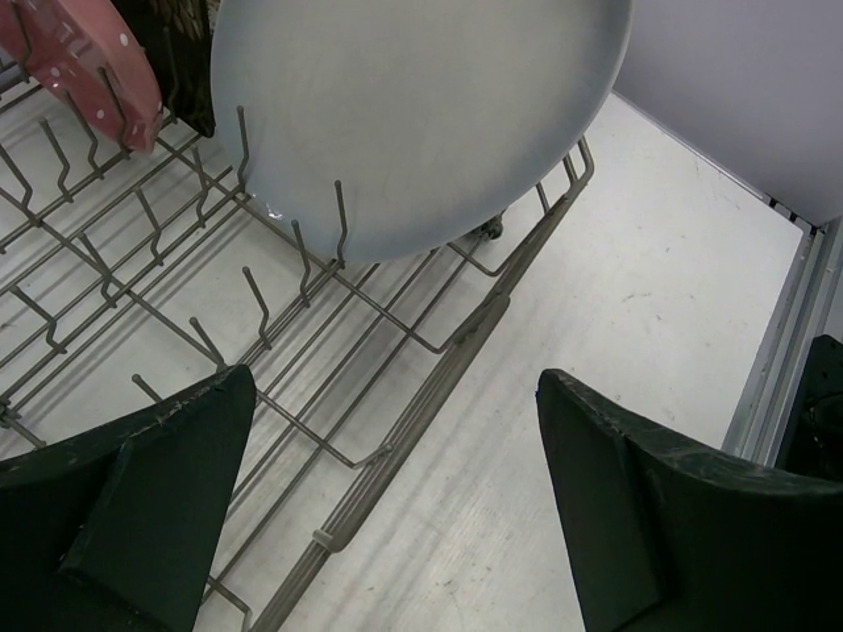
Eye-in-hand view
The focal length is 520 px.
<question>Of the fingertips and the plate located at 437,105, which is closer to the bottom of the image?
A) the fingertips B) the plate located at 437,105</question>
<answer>A</answer>
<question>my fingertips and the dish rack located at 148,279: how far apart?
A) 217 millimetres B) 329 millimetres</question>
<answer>B</answer>
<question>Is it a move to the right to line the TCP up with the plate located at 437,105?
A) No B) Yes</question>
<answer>B</answer>
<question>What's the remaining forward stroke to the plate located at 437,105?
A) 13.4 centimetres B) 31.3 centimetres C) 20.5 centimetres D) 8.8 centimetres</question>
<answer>C</answer>
